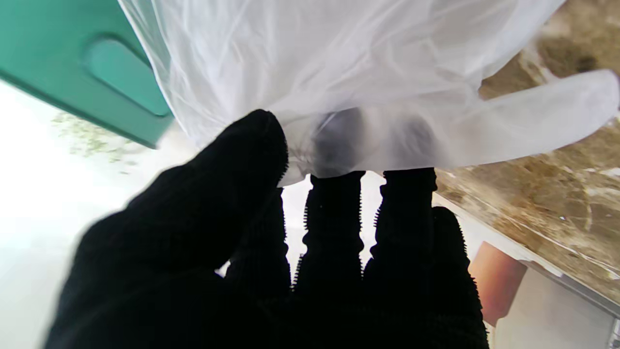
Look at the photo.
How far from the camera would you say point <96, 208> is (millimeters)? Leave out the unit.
498
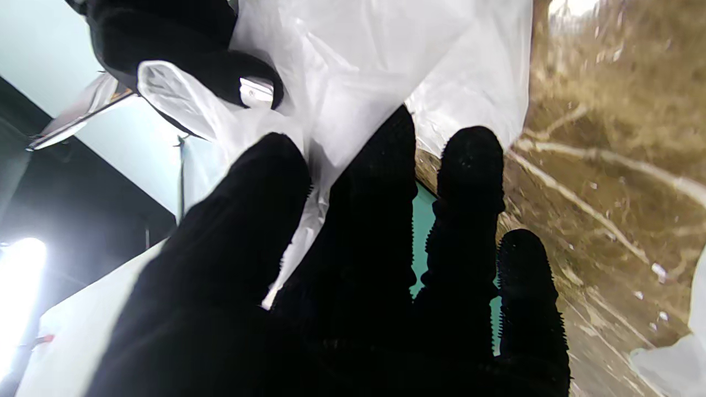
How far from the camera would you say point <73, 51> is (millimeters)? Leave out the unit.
2454
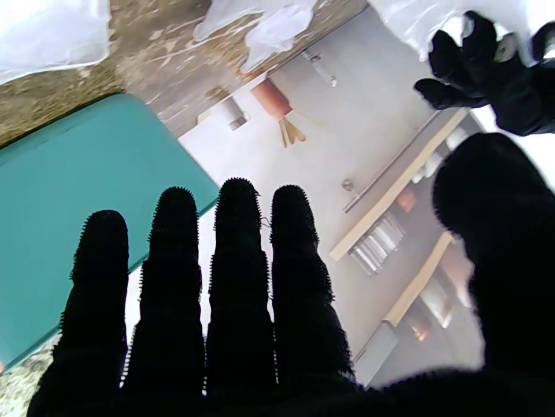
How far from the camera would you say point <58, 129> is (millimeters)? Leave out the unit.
254
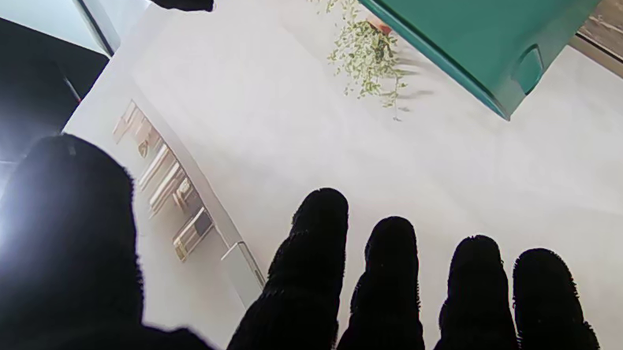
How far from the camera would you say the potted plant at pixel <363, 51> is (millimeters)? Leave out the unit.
775
